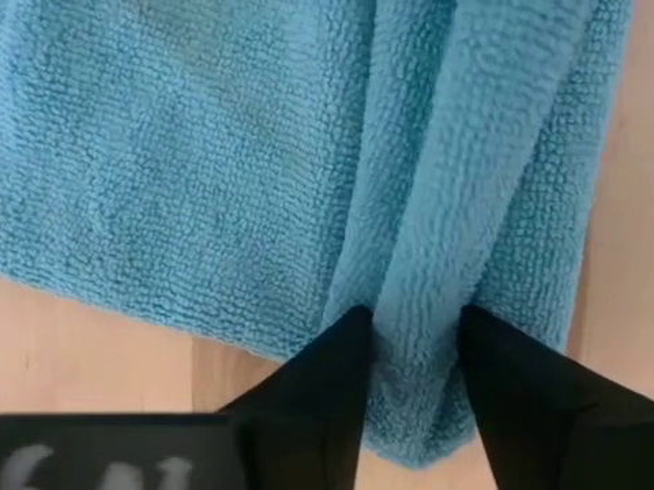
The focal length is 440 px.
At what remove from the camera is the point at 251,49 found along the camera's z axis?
0.357ft

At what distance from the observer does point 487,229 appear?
0.304ft

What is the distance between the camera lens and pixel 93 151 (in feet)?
0.395

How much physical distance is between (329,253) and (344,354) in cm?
3.5

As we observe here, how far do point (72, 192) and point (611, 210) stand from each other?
0.449 feet

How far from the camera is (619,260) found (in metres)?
0.101

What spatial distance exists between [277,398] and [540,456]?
4.0 cm

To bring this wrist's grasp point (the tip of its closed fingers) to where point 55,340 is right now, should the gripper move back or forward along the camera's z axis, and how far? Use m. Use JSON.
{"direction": "forward", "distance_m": 0.032}

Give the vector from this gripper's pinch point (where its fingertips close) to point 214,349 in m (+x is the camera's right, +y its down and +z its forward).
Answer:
(-0.052, 0.009, 0.018)

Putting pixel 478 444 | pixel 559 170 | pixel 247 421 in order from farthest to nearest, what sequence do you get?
1. pixel 478 444
2. pixel 559 170
3. pixel 247 421

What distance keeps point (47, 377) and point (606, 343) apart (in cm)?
16.1

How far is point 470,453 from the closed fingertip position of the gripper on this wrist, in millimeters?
41

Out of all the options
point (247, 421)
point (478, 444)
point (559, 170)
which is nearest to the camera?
point (247, 421)

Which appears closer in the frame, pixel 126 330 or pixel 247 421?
pixel 247 421

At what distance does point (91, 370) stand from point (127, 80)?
0.277ft

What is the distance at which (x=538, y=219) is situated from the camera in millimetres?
94

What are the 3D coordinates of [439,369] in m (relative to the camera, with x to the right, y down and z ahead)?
(0.026, 0.029, 0.101)

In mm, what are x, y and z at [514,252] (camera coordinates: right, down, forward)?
(43, 2, 96)

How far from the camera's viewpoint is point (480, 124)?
0.087m

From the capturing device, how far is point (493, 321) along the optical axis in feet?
0.297

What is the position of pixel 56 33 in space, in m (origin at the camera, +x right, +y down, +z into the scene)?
(-0.067, -0.053, 0.117)

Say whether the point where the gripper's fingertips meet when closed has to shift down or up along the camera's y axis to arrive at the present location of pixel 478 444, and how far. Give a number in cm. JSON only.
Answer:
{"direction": "down", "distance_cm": 3.3}

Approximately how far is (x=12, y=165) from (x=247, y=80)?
0.068 metres

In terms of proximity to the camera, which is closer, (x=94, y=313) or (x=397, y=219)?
(x=397, y=219)

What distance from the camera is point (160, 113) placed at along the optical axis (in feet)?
0.381

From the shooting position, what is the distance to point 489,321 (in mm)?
91
